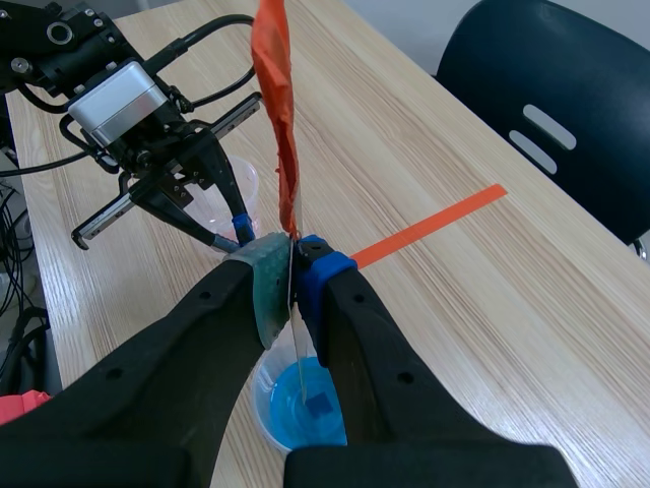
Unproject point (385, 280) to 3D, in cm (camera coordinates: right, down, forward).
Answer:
(5.9, 4.2, 43.8)

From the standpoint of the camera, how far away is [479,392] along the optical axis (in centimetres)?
37.4

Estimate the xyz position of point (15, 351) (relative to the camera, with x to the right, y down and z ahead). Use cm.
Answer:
(-48.7, 16.9, 60.4)

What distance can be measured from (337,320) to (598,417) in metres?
0.392

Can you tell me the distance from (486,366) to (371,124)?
1.169 feet

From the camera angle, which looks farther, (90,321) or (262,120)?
(262,120)

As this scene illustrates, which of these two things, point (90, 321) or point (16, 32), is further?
point (90, 321)

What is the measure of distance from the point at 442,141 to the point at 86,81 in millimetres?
434

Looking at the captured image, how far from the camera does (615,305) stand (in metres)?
0.418

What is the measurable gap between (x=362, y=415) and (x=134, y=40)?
0.814 m

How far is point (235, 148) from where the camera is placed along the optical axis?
54.9 cm

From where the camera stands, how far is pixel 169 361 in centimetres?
6.9

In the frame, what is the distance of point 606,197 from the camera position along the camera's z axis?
23.20 inches

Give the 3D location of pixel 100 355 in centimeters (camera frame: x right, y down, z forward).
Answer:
(-23.5, 11.5, 39.9)

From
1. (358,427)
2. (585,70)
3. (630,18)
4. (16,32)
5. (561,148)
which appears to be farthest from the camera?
(630,18)

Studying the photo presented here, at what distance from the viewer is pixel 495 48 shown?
0.648 m

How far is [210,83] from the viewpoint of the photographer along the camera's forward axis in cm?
62.6

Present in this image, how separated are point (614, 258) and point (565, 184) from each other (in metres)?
0.246

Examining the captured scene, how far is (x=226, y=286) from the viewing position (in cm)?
9.1

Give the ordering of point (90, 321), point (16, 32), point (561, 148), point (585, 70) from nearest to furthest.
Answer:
point (16, 32) < point (90, 321) < point (585, 70) < point (561, 148)

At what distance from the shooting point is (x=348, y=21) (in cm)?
71.4

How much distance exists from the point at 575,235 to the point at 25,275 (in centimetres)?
142.7

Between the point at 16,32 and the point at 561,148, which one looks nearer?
the point at 16,32
